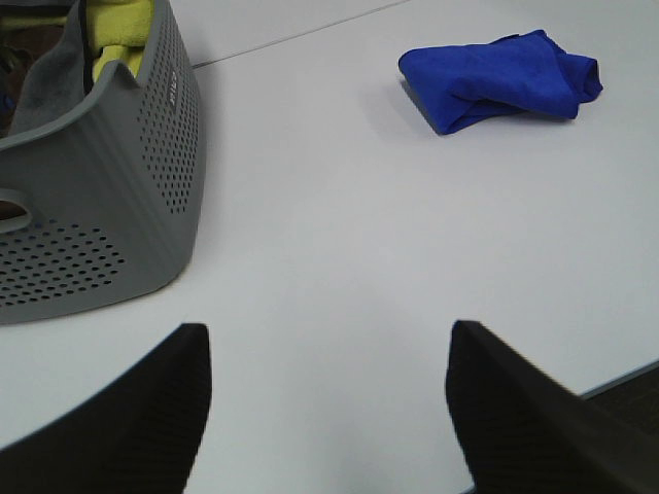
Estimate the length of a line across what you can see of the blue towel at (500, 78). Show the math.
Actual size ≈ 8.4 cm
Edges: (496, 41), (505, 114)
Apparent size = √((505 − 496)² + (114 − 41)²) = 74 px
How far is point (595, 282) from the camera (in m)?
0.402
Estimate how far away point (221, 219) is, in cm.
50.8
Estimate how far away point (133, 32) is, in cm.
54.7
